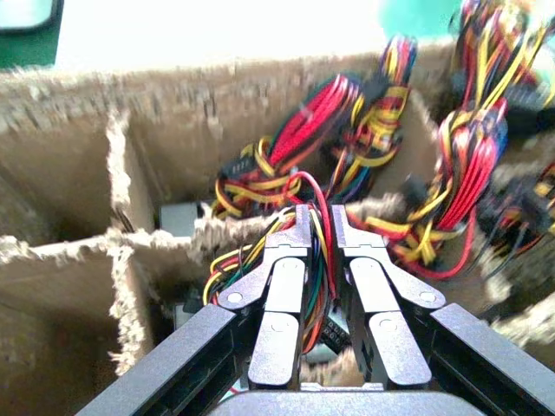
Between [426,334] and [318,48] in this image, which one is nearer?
[426,334]

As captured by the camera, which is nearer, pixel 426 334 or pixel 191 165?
pixel 426 334

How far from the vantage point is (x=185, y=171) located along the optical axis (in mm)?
294

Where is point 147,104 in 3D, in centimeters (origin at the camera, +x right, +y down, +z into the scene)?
(-8.1, -6.5, 24.2)

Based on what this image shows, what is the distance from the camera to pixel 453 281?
0.22 m

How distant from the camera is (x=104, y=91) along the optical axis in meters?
0.23

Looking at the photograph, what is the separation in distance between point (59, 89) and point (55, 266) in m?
0.10

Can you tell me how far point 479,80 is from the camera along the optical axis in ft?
0.79

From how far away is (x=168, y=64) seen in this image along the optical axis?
0.23 m

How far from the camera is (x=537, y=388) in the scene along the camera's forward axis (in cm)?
6.7

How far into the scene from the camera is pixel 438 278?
0.22 m

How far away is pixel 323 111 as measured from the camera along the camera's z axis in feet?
0.79

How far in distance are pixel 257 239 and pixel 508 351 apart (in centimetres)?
13.7

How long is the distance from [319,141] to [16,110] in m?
0.18

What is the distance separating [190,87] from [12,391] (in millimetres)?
225

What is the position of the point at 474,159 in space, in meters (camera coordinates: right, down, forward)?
(0.098, -0.024, 0.183)

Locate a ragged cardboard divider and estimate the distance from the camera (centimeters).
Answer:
(123,173), 19.5 centimeters

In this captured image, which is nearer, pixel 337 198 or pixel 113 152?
pixel 113 152
